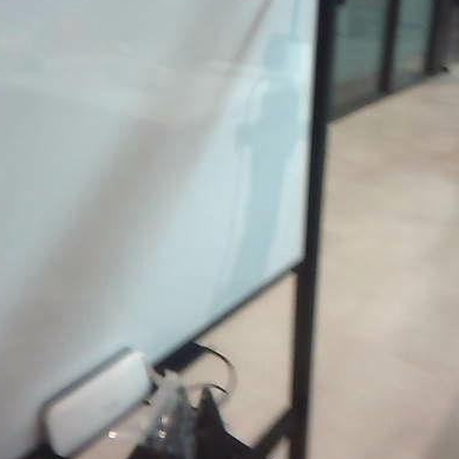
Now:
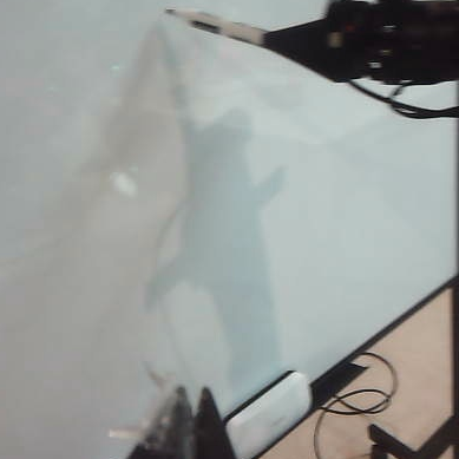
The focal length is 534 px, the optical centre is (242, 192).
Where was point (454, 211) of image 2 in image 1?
[305, 193]
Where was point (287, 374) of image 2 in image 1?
[123, 351]
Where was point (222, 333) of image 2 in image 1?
[47, 300]
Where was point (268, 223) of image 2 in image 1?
[114, 174]
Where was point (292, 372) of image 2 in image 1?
[128, 348]
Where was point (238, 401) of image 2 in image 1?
[67, 381]
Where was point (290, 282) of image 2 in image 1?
[135, 247]
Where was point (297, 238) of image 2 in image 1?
[147, 197]
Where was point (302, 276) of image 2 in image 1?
[149, 242]
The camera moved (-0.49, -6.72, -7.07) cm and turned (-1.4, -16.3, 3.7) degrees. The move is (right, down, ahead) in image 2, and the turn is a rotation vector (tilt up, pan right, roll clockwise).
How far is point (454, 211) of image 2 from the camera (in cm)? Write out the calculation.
Match in image 1: (305, 193)
Lens distortion: small
Corrected for the turn = (305, 193) rotated by (1.4, 16.3, -3.7) degrees = (468, 170)
Disparity in y = 170 - 211 = -41 px
Pixels from centre = 170 - 192 = -22 px
Depth = (focal length × move down - pixels from centre × move ahead) / disparity = (534 × (-6.72) - (-22) × (-7.07)) / (-41) = (-3588.48 - 155.54) / (-41) = -3744.02 / (-41) = 91.3 cm
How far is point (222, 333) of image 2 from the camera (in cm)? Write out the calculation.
Match in image 1: (47, 300)
Lens distortion: small
Corrected for the turn = (47, 300) rotated by (1.4, 16.3, -3.7) degrees = (214, 288)
Disparity in y = 288 - 333 = -45 px
Pixels from centre = 288 - 192 = 96 px
Depth = (focal length × move down - pixels from centre × move ahead) / disparity = (534 × (-6.72) - 96 × (-7.07)) / (-45) = (-3588.48 - (-678.72)) / (-45) = -2909.76 / (-45) = 64.7 cm
